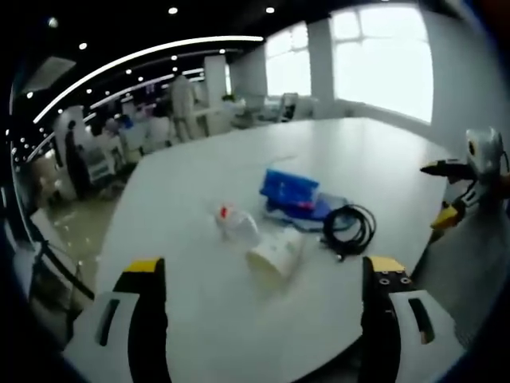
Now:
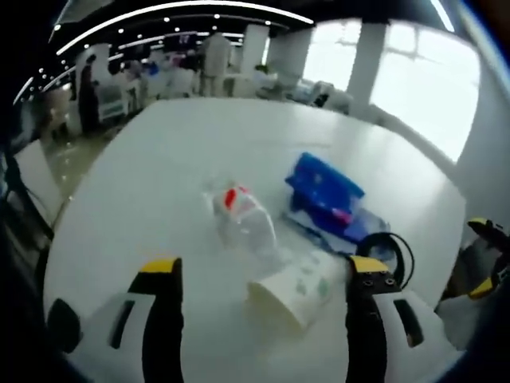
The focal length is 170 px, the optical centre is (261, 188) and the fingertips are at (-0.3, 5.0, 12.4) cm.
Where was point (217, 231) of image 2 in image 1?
[222, 237]
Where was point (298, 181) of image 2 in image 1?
[269, 191]
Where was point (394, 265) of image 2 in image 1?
[357, 228]
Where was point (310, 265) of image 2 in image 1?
[279, 235]
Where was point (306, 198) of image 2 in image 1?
[276, 200]
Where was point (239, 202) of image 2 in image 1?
[230, 212]
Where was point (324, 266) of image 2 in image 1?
[290, 235]
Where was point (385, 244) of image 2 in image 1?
[347, 214]
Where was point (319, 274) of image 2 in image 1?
[286, 240]
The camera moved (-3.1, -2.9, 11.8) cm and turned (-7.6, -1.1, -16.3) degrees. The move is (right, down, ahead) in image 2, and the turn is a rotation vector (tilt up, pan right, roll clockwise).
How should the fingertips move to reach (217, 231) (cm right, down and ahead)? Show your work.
Same point in image 1: (222, 237)
Lens distortion: small
With the camera's turn undone = (222, 237) rotated by (7.6, 1.1, 16.3) degrees = (218, 202)
Shift in y = 202 - 231 = -29 px
Pixels from centre = 202 - 188 = 14 px
Depth = (focal length × move down - pixels from centre × move ahead) / shift = (170 × (-2.9) - 14 × 11.8) / (-29) = (-493 - 165.2) / (-29) = -658.2 / (-29) = 22.7 cm
Right of the camera ≈ -6.1 cm
Down from the camera ≈ 6.1 cm
Offset = (right, down, depth) - fingertips = (-6.1, 6.1, 22.7) - (-0.3, 5.0, 12.4) = (-5.8, 1.1, 10.3) cm
Would the fingertips close on that exact spot? no
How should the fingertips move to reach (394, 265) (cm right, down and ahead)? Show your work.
Same point in image 1: (357, 228)
Lens distortion: too large to triangulate
Depth by eye ≈ 20.8 cm
Right of the camera ≈ 23.8 cm
Down from the camera ≈ 13.7 cm
Offset = (right, down, depth) - fingertips = (23.8, 13.7, 20.8) - (-0.3, 5.0, 12.4) = (24.1, 8.7, 8.4) cm
Would the fingertips close on that exact spot? no
